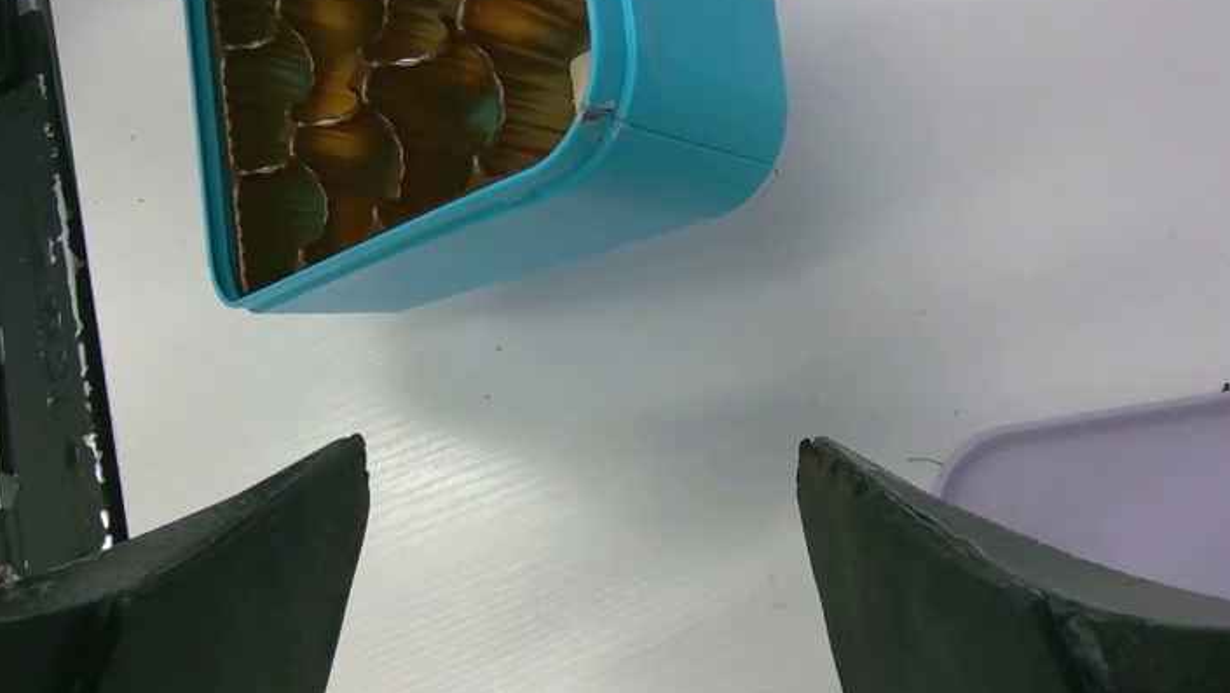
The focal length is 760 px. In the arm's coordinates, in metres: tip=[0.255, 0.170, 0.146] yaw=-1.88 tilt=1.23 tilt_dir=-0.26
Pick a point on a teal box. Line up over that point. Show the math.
Teal box: at (660, 163)
Going straight down, the gripper lands at: (631, 535)
Gap right in the picture ≈ 0.018 m
Gap up in the picture ≈ 0.053 m
Picture right, in the arm's axes = (cos(yaw), sin(yaw)) = (cos(-1.88), sin(-1.88)) = (-0.304, -0.953)
Picture up, in the arm's axes = (-sin(yaw), cos(yaw)) = (0.953, -0.304)
Move = gap right × picture right + gap up × picture up = 0.018 × (-0.304, -0.953) + 0.053 × (0.953, -0.304) = (0.045, -0.033) m
Goal = tip + move = (0.255, 0.170) + (0.045, -0.033) = (0.300, 0.137) m
Distance to move = √(0.045² + (-0.033)²) = 0.056 m
Lined up already (within 0.02 m)? 0.056 ≥ 0.02, so no
